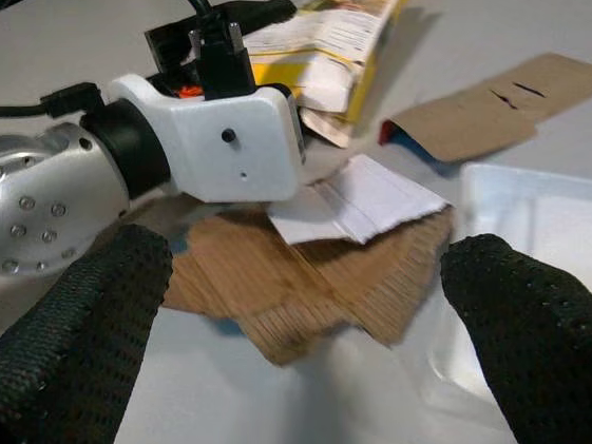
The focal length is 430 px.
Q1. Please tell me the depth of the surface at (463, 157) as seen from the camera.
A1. The surface at (463, 157) sits about 218mm away.

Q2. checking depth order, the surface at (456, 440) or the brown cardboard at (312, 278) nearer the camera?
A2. The surface at (456, 440) sits closer.

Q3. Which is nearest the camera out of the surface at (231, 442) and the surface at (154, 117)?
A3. It's the surface at (231, 442).

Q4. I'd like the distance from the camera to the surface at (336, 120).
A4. Around 260mm.

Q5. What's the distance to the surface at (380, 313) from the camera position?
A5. About 168mm from the camera.

